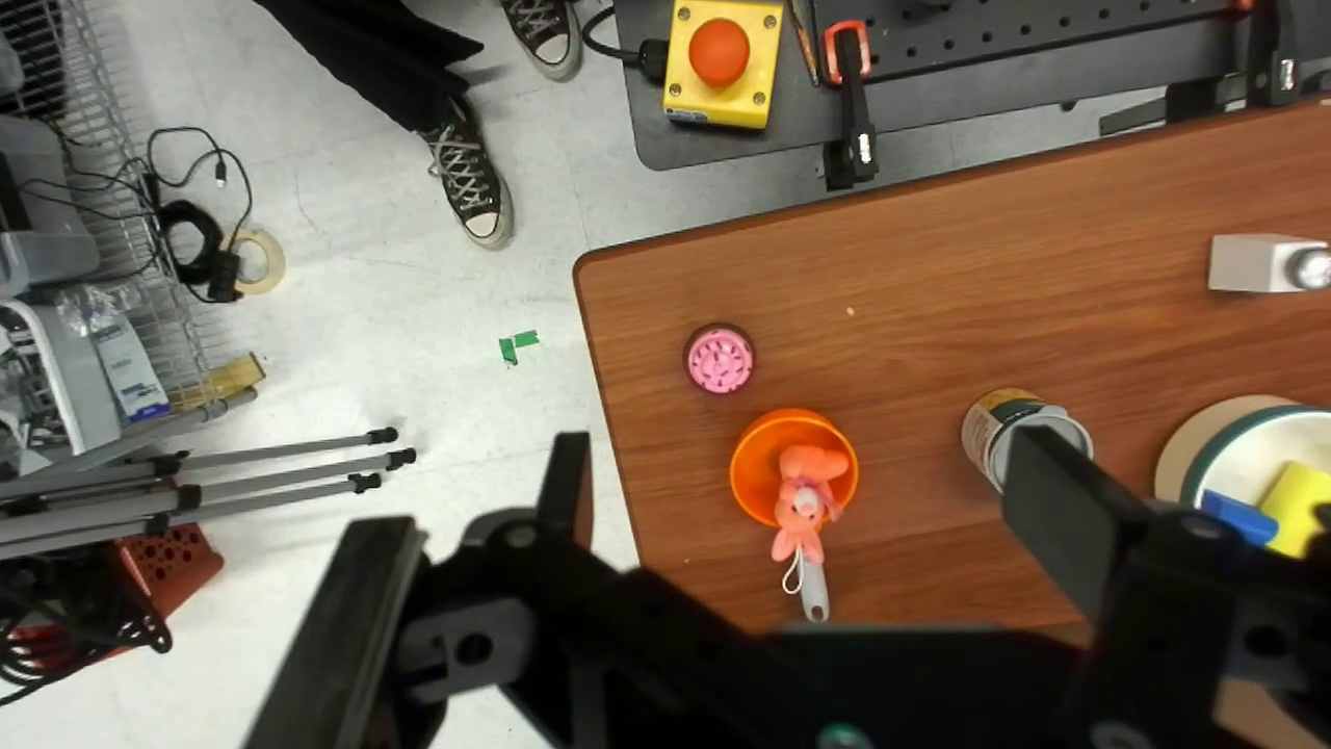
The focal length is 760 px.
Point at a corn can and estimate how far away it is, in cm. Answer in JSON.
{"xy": [984, 427], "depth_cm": 51.5}
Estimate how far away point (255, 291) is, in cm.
135.2
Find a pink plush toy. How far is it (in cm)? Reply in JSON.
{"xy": [800, 504], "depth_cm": 52.8}
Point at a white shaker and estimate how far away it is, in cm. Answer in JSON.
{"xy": [1247, 262], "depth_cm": 47.7}
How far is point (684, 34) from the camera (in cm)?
50.1
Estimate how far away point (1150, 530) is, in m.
0.119
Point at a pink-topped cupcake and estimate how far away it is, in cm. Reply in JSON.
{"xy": [721, 359], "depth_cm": 50.8}
